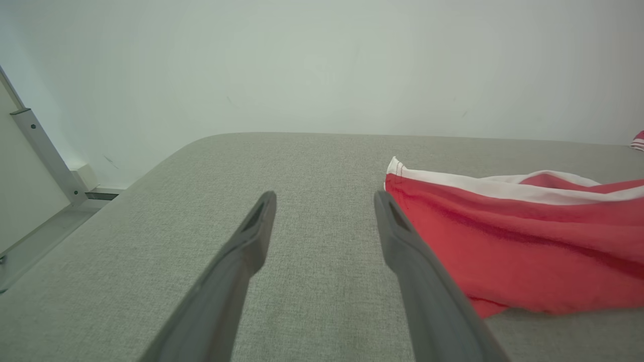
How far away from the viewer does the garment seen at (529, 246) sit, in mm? 207 millimetres
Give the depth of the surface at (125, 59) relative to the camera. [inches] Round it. 24 inches
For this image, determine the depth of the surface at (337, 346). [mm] 170 millimetres
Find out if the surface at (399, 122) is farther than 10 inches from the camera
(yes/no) yes
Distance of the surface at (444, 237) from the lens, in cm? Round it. 23 centimetres
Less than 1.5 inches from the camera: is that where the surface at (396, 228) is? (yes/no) no
